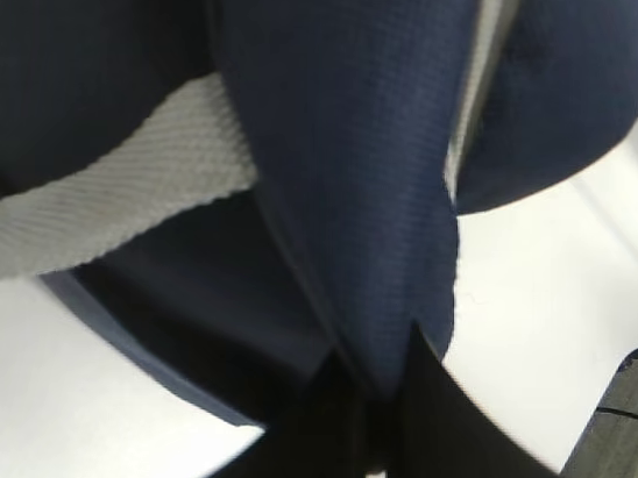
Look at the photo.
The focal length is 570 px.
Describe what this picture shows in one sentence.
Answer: A close-up of dark navy fabric with light grey woven straps, lying over a white surface, with a blurry dark shape at the bottom centre.
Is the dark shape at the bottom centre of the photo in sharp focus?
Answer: No, it is blurry.
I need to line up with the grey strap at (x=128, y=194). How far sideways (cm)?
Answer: About 4.2 cm to the left, I think.
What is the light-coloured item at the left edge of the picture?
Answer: It is a light grey woven strap.
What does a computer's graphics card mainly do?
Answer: It produces the images that are shown on the screen.
